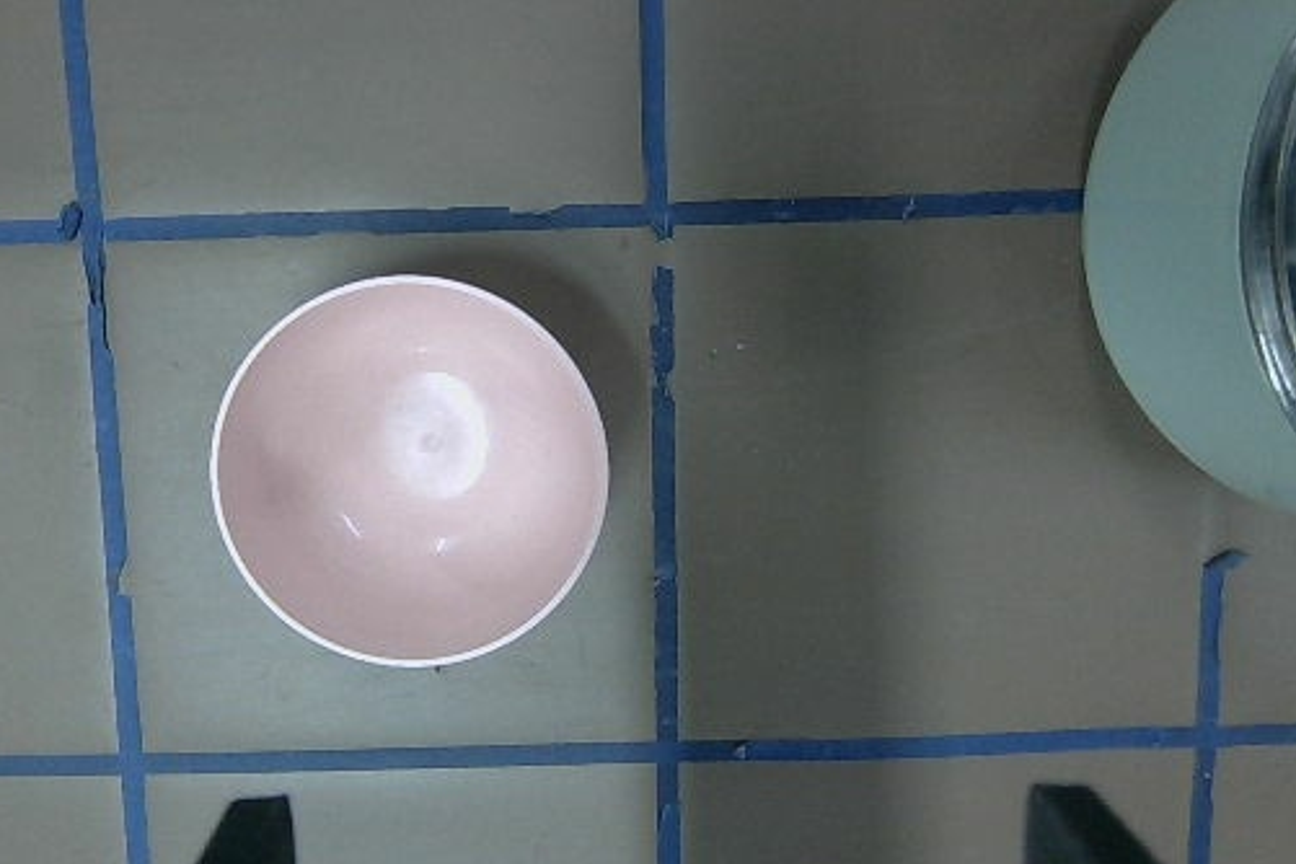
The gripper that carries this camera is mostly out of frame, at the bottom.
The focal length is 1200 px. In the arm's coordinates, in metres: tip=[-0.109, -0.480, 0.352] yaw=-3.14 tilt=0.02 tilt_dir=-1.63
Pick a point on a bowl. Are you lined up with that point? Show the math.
Bowl: at (410, 448)
Going straight down, the gripper lands at: (595, 472)
Error right in the picture ≈ -0.078 m
Error up in the picture ≈ 0.004 m
Picture right, in the arm's axes = (cos(yaw), sin(yaw)) = (cos(-3.14), sin(-3.14)) = (-1.000, -0.002)
Picture up, in the arm's axes = (-sin(yaw), cos(yaw)) = (0.002, -1.000)
Move = error right × picture right + error up × picture up = -0.078 × (-1.000, -0.002) + 0.004 × (0.002, -1.000) = (0.078, -0.004) m
New position = tip + move = (-0.109, -0.480) + (0.078, -0.004) = (-0.031, -0.484) m
Distance to move = √(0.078² + (-0.004)²) = 0.078 m
Lined up (within 0.02 m)? 0.078 ≥ 0.02, so no
